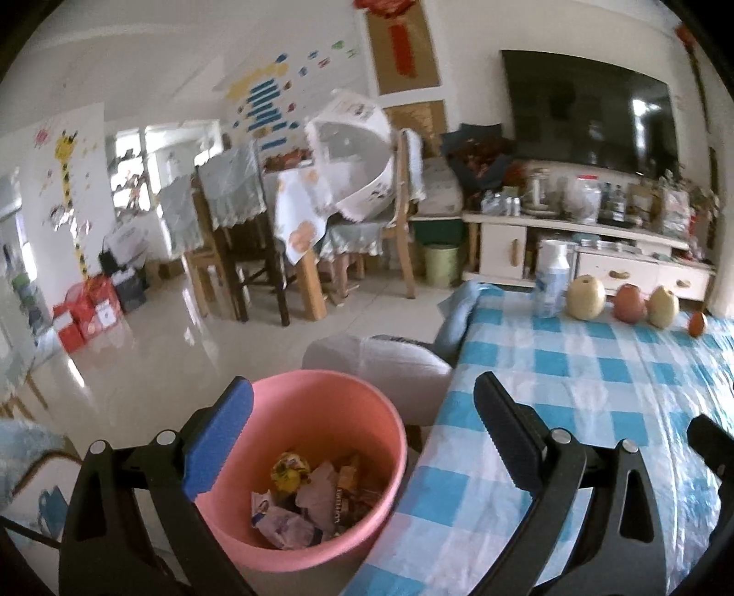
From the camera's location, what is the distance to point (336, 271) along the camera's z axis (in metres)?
1.75

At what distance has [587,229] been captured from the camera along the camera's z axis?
1052 millimetres

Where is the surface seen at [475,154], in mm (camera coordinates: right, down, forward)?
(593, -763, 1260)

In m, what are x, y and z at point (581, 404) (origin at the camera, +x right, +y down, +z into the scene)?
(0.265, 0.128, 0.247)

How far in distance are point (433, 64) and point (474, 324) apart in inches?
66.62

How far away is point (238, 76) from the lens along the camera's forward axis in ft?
5.95

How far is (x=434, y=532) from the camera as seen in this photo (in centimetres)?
16.7

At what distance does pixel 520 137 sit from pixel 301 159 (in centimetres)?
125.6

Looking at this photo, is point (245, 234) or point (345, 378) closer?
point (345, 378)

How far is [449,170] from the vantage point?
56.04 inches

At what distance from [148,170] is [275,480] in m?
4.37

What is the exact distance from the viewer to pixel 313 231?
4.172ft

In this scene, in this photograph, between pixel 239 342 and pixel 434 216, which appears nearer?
pixel 239 342

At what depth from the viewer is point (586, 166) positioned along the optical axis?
1.09m

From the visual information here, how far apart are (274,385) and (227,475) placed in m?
0.12

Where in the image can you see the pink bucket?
(395, 440)

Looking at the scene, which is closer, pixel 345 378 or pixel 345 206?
pixel 345 378

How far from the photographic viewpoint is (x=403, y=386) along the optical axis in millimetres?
382
